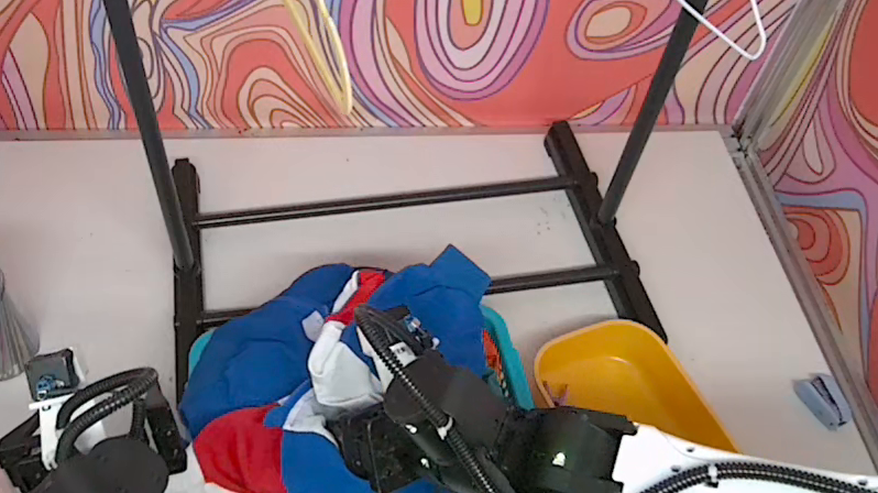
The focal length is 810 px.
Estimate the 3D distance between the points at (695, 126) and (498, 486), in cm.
89.8
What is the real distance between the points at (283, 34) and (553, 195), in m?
0.445
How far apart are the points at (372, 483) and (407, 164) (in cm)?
62.6
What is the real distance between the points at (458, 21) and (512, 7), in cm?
7.5
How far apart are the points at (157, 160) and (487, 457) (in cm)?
48.4
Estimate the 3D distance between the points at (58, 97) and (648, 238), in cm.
86.8
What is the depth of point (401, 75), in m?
1.196
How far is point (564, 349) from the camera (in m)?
0.922
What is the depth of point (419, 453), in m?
0.593
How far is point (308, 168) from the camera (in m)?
1.225
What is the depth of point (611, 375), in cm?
97.3
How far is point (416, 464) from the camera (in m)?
0.647
